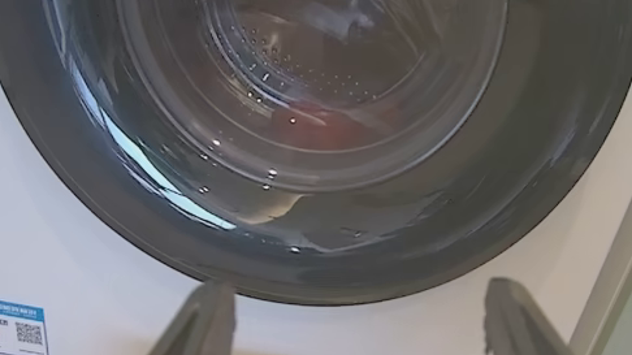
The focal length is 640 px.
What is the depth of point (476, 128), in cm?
52.3
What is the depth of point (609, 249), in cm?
60.2
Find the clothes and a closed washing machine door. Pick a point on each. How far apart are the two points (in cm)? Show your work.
Clothes: pixel (323, 121), depth ~ 56.3 cm
Closed washing machine door: pixel (311, 20), depth ~ 52.6 cm
Gap across the image ~ 7.8 cm
Depth gap = 56.3 - 52.6 = 3.7 cm
Distance = sqrt(gap across the image**2 + depth gap**2) = sqrt(7.8**2 + 3.7**2) = 8.6 cm
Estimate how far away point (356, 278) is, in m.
0.575
